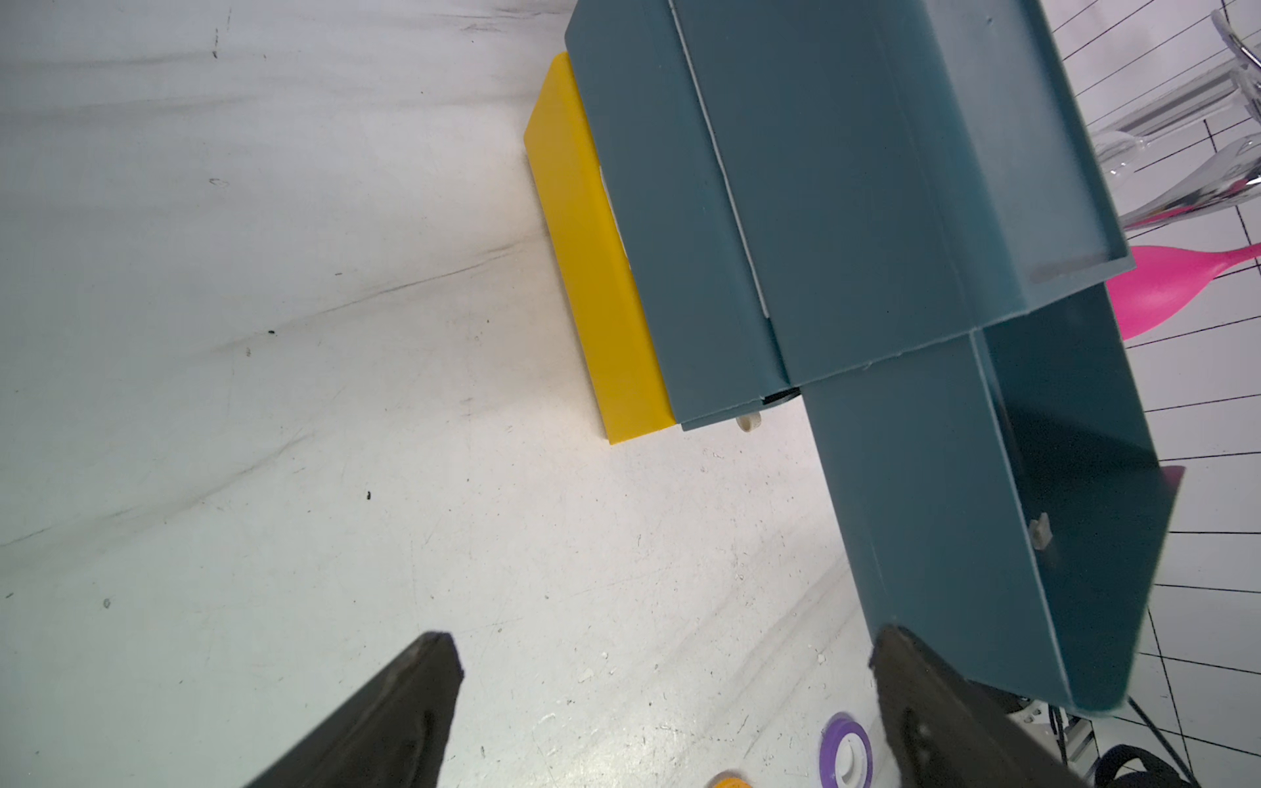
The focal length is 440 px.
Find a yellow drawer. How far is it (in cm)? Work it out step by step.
Pixel: (600, 272)
Edges: (543, 86), (643, 435)
Apparent size = sqrt((643 - 543)^2 + (435 - 86)^2) = 363 px
Physical size: about 19.7 cm
Depth = focal length * physical size / apparent size = 440 * 19.7 / 363 = 23.9 cm
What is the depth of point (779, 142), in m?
0.151
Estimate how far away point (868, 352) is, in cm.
13.9
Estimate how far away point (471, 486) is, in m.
0.239
